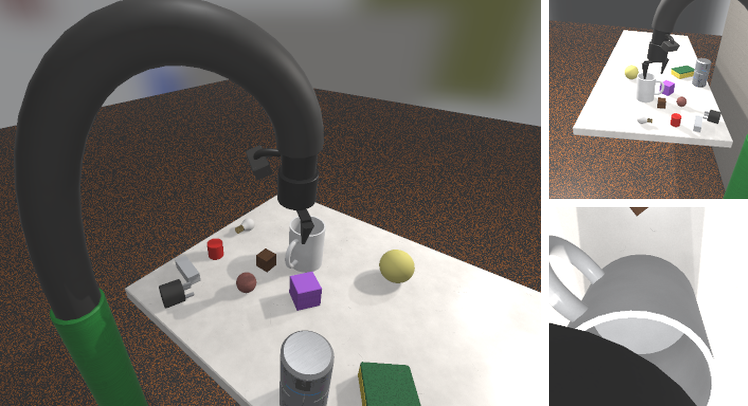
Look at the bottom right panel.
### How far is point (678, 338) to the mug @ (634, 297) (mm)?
101 mm or so.

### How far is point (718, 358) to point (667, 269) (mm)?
87 mm or so.

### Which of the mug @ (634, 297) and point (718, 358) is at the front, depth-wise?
Going with the mug @ (634, 297).

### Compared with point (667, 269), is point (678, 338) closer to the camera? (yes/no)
No.

